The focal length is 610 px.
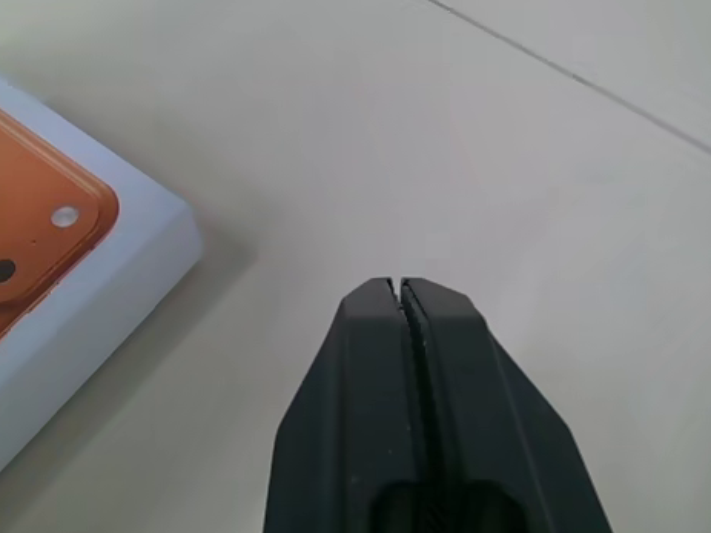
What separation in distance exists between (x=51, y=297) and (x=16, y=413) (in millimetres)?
30

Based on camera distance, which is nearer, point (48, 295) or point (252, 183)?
point (48, 295)

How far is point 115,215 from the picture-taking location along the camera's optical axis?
0.160m

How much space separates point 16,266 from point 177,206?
1.69 inches

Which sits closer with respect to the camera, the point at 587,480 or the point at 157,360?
the point at 587,480

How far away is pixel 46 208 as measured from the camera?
0.158 metres

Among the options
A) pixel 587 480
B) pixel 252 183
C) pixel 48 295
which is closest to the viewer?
pixel 587 480

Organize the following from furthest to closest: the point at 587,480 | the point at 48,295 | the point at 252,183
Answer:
the point at 252,183, the point at 48,295, the point at 587,480

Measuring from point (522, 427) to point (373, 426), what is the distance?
0.053 feet

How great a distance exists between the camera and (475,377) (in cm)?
6.8

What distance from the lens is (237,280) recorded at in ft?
0.617

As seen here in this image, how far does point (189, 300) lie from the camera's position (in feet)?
0.602

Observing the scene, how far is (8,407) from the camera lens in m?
0.143

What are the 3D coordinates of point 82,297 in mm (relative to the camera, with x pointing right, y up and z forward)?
(-68, -8, 149)

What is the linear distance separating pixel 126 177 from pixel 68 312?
1.64 inches

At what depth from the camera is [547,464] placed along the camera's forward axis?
6.2 cm

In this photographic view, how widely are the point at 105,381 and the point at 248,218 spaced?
0.066m

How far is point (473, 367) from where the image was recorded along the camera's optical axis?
0.070 meters

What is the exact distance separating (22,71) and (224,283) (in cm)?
12.6

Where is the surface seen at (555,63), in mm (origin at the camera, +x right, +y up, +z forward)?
(81, 83, 247)

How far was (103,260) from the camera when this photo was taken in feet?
0.504

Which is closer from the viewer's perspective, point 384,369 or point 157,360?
point 384,369

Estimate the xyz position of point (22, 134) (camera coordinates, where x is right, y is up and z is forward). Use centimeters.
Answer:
(-9.5, 3.8, 16.9)
